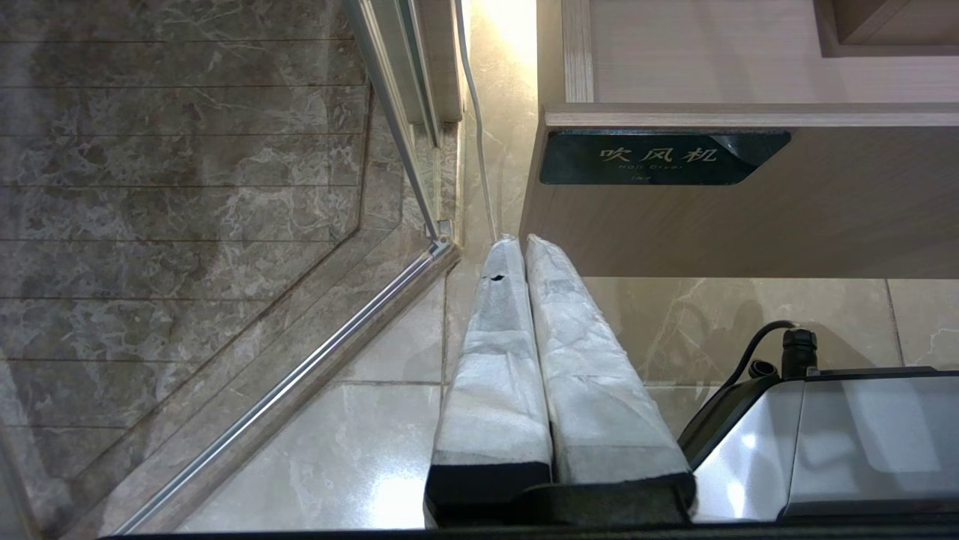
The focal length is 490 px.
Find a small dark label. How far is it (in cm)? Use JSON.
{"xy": [663, 157], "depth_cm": 20.3}
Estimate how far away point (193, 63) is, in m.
0.665
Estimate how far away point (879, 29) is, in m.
0.383
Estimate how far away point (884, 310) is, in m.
0.580
